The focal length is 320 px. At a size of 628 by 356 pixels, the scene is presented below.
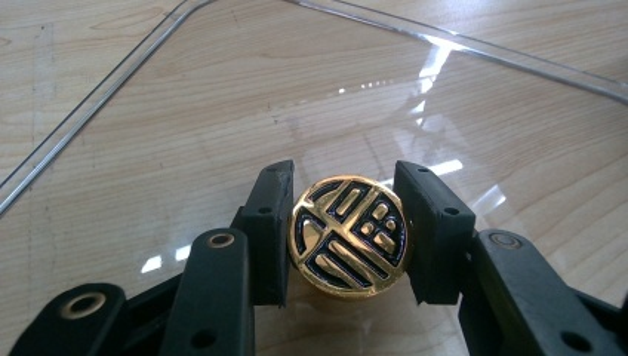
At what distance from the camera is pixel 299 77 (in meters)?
0.152

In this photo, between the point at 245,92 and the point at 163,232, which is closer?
the point at 163,232

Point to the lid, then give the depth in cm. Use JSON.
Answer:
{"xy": [221, 95], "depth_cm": 14.6}

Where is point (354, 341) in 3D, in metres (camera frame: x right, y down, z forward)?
(0.013, 0.052, 0.101)

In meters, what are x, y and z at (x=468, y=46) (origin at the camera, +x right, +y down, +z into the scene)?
(0.079, -0.067, 0.163)

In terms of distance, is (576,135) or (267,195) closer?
(267,195)

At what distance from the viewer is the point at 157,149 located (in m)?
0.133

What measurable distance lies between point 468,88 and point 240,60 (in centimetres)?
11.0

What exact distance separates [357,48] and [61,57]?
0.146 meters

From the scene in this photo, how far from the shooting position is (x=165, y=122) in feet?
0.456

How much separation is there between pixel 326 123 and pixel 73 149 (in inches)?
4.18

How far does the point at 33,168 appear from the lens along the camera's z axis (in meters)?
0.128

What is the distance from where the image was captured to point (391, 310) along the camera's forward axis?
0.105 m

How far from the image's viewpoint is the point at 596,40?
166mm

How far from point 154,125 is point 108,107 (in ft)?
0.082

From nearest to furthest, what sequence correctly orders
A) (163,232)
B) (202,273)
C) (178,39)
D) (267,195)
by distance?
(202,273), (267,195), (163,232), (178,39)

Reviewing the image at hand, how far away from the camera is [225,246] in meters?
0.068

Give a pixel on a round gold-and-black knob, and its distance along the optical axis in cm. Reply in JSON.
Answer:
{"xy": [348, 241], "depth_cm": 8.6}

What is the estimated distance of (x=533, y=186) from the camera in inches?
5.01
